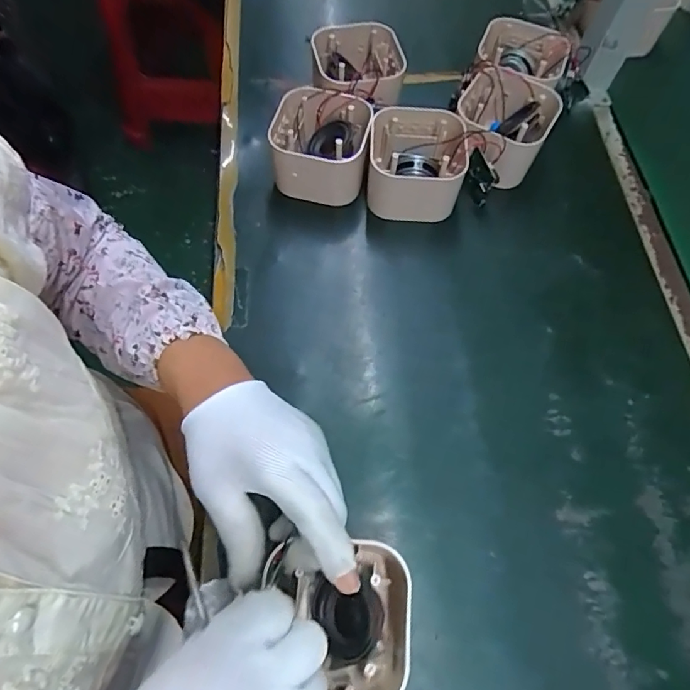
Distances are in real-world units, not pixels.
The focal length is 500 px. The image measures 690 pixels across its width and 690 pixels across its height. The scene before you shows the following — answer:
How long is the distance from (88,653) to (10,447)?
11.5 cm

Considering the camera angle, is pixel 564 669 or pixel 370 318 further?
pixel 370 318

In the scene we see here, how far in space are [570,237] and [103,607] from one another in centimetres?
47.4

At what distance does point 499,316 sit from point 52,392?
34.7 centimetres

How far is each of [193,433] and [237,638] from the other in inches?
5.27

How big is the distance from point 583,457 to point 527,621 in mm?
130

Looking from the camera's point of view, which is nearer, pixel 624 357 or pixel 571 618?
pixel 571 618

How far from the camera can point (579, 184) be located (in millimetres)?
511

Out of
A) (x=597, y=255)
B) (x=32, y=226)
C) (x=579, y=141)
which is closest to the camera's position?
(x=32, y=226)

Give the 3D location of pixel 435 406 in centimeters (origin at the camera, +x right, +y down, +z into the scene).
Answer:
(7.5, 5.0, 41.2)

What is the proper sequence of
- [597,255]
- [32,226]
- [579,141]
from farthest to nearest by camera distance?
[579,141], [597,255], [32,226]

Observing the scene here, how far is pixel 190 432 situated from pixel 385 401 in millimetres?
164

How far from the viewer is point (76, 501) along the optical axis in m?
0.253

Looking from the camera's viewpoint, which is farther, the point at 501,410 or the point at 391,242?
the point at 391,242

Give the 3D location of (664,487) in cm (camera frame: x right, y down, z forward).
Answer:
(24.6, 11.0, 38.5)

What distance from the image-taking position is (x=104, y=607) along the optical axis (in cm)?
26.1

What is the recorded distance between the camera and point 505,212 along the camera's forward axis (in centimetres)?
49.7

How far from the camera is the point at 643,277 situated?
0.471 m

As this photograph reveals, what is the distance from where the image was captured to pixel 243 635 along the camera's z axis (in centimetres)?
21.8

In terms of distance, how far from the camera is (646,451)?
0.397 m

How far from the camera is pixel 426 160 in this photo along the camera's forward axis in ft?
1.498

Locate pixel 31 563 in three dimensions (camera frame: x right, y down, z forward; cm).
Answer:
(-14.3, 9.9, 22.8)

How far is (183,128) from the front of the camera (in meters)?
1.464
